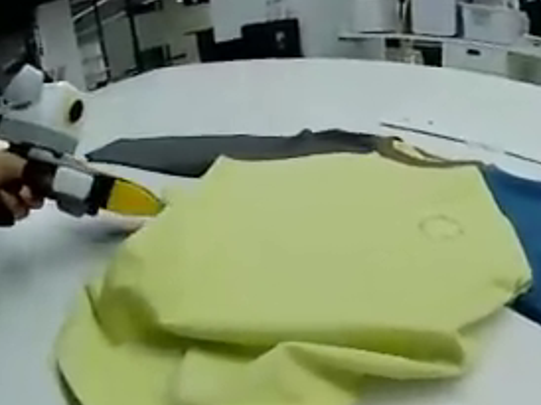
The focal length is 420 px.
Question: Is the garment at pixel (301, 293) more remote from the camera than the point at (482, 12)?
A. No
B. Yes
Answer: A

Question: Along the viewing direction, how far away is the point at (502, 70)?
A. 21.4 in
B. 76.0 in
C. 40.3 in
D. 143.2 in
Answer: B

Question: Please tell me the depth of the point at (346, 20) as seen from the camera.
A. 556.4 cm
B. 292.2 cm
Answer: B

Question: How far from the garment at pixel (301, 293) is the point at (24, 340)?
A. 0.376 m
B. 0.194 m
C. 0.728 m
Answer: B

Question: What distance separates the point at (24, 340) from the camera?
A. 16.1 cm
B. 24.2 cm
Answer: B

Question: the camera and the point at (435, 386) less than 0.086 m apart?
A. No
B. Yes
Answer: A

